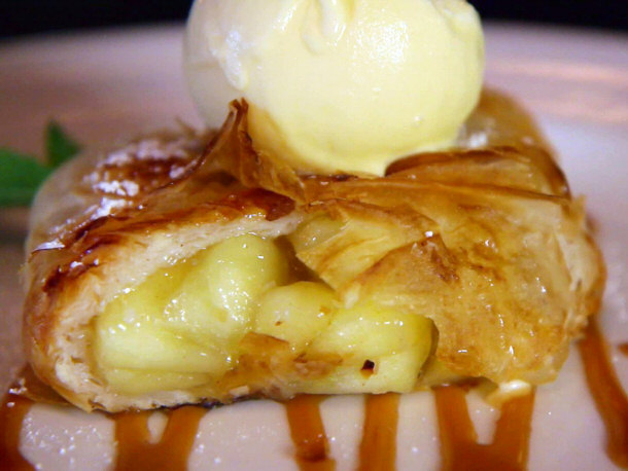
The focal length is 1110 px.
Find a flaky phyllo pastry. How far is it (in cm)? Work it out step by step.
Position in the image: (305, 269)
Opposite edges: (29, 286), (597, 253)
Size in the image = sqrt((597 - 29)^2 + (286 - 253)^2) = 569 px
True size: about 9.6 cm
Distance = focal length * true size / size in the image = 1110 * 9.6 / 569 = 18.7 cm
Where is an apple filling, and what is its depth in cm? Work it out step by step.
Position in the image: (256, 309)
Opposite edges: (96, 321), (429, 330)
Size in the image = sqrt((429 - 96)^2 + (330 - 321)^2) = 333 px
True size: about 5.6 cm
Distance = focal length * true size / size in the image = 1110 * 5.6 / 333 = 18.7 cm
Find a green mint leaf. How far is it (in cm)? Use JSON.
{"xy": [59, 145], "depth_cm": 25.9}
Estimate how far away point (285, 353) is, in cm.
18.6
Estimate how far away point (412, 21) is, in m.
0.191
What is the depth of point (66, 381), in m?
0.185
